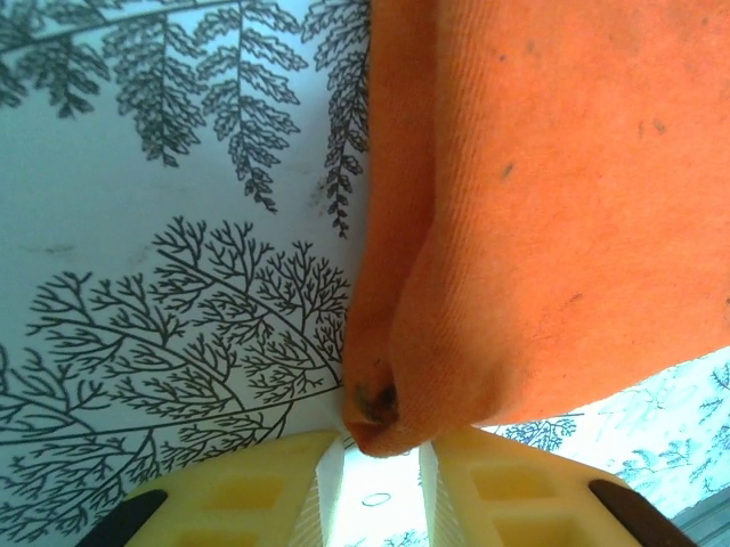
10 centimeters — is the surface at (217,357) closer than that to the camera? yes
